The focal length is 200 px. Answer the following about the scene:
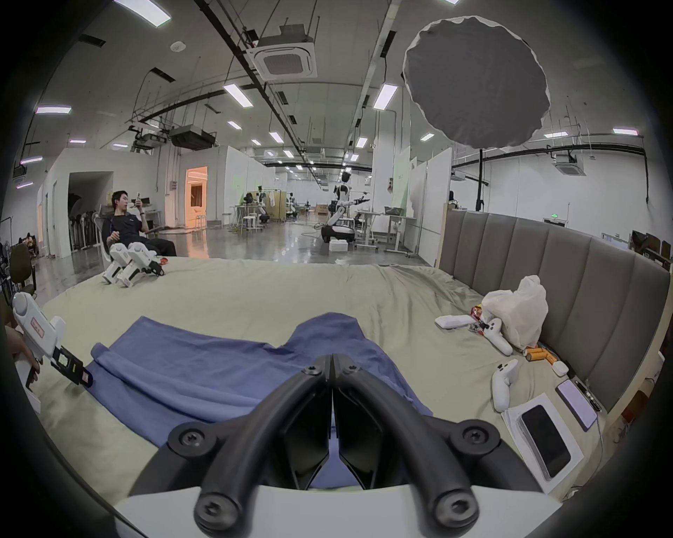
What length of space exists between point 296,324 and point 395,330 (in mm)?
254

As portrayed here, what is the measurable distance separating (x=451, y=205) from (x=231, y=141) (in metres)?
7.833

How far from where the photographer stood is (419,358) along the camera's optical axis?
1.263 feet

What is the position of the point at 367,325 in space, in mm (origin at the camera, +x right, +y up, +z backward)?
(81, -147, -509)

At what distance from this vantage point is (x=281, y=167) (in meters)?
6.603

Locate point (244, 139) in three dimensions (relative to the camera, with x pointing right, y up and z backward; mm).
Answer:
(-3476, 4896, -5943)

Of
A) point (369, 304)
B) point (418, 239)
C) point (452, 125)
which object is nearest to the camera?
point (369, 304)

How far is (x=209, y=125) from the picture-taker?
471.4cm

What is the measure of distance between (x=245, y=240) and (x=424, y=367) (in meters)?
4.541

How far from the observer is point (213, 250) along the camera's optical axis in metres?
3.335

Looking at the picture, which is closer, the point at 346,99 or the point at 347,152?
the point at 346,99

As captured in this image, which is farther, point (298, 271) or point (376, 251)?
point (376, 251)

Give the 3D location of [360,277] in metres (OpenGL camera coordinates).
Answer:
(0.101, -0.033, -0.859)

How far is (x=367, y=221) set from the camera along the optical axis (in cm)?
395.4

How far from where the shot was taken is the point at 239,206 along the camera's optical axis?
215.70 inches

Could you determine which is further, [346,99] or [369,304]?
[346,99]

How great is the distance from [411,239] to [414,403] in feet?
12.401

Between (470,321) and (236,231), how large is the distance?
581.5cm

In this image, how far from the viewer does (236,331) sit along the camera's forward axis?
1.411 ft

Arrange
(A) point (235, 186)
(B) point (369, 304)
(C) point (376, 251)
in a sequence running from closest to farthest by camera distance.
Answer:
(B) point (369, 304) → (C) point (376, 251) → (A) point (235, 186)

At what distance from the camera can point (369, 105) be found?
4.834 metres

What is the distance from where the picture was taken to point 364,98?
4202 millimetres

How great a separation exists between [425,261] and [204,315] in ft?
10.446
